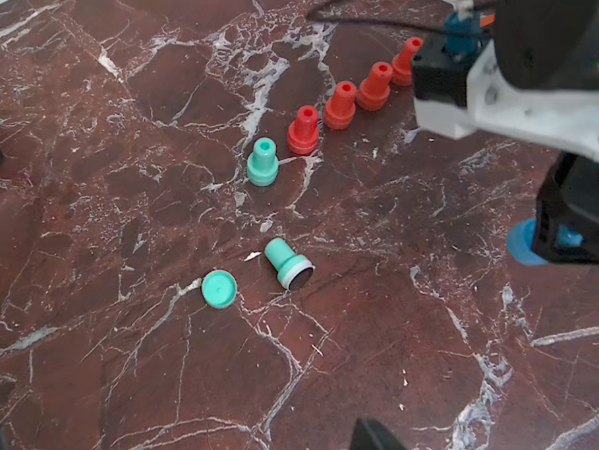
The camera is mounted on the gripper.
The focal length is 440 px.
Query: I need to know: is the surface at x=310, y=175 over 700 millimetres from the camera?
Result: no
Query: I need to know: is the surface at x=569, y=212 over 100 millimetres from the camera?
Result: yes
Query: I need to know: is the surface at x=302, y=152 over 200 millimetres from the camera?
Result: yes
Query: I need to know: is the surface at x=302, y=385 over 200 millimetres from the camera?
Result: yes
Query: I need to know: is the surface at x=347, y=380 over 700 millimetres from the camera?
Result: no
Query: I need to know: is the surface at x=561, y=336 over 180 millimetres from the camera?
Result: yes
